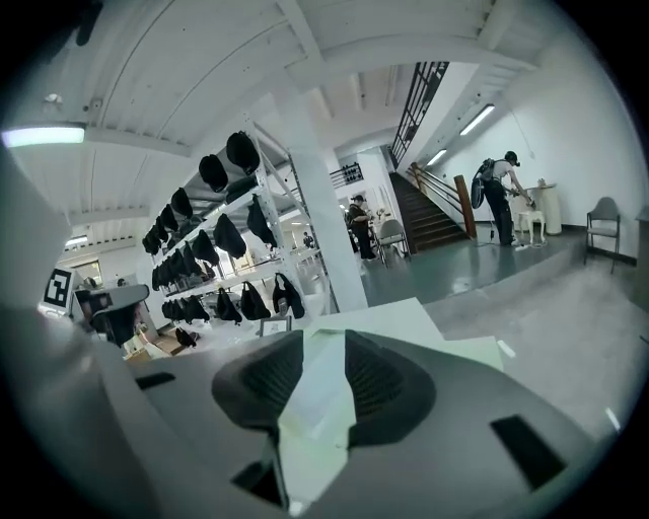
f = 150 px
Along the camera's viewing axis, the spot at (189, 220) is 1129 mm out.
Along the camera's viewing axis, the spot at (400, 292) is 1628 mm out.
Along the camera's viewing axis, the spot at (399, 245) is 2708 mm out.
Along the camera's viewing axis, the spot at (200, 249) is 807 mm out.
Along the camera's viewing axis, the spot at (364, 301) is 1198 mm out.
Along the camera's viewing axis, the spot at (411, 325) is 408 mm out.
